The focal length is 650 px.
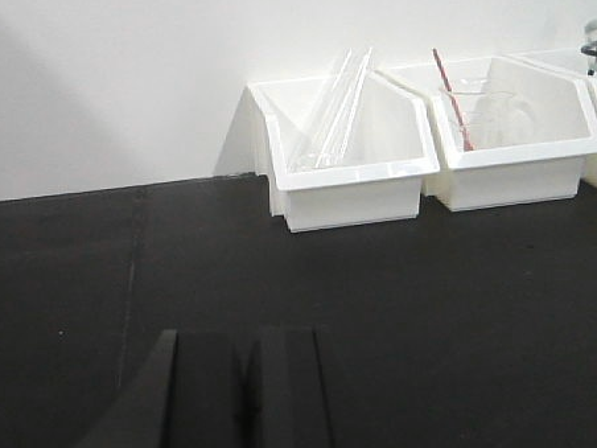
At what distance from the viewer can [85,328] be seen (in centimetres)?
49.7

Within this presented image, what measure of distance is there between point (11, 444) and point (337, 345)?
0.219 m

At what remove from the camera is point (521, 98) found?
29.26 inches

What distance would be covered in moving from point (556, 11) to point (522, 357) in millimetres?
542

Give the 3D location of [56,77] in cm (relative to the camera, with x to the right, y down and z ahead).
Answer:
(-28.2, -17.1, 73.9)

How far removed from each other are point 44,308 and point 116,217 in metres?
0.192

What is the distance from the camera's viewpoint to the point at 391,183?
628 millimetres

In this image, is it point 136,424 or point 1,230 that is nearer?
point 136,424

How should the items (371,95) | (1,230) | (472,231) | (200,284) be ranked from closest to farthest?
1. (200,284)
2. (472,231)
3. (1,230)
4. (371,95)

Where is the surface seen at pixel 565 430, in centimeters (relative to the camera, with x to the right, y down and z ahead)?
(14.7, 11.4, 38.0)

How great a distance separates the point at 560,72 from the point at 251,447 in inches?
28.10

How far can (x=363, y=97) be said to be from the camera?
0.765m

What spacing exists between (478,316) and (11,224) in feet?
1.644

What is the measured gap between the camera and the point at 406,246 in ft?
1.969

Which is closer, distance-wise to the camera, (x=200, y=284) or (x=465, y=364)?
(x=465, y=364)

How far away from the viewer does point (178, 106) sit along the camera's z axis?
78.1 centimetres

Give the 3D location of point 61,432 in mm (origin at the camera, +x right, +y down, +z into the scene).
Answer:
(-143, 126, 388)

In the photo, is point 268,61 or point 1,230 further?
point 268,61

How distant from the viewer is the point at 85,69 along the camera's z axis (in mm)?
743

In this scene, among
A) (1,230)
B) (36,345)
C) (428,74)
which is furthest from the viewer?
(428,74)

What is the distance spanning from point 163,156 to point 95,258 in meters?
0.225

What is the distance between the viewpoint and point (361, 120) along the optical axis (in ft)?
2.518

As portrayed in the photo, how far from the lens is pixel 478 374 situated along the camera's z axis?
1.400 ft
